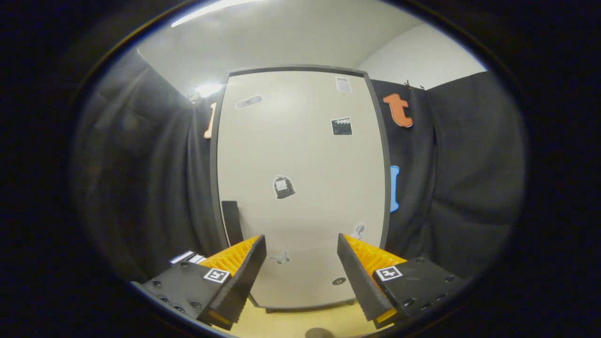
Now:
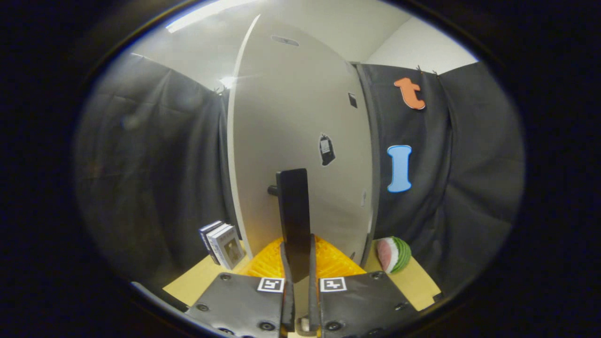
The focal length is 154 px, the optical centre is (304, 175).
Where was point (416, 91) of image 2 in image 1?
[404, 107]
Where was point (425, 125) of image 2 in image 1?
[412, 143]
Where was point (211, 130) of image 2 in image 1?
[179, 142]
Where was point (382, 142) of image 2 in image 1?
hidden
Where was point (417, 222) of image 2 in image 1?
[402, 240]
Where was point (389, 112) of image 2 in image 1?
hidden
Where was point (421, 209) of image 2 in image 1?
[406, 227]
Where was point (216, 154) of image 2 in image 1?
[184, 169]
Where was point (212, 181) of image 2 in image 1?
[180, 200]
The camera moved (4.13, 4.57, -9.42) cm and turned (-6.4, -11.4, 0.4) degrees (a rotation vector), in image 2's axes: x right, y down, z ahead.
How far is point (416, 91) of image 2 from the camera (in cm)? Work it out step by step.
In image 1: (404, 107)
Lens distortion: too large to triangulate
Depth by eye ≈ 64.7 cm
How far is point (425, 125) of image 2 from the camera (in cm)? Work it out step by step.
In image 1: (412, 143)
Lens distortion: too large to triangulate
Depth by eye ≈ 67.7 cm
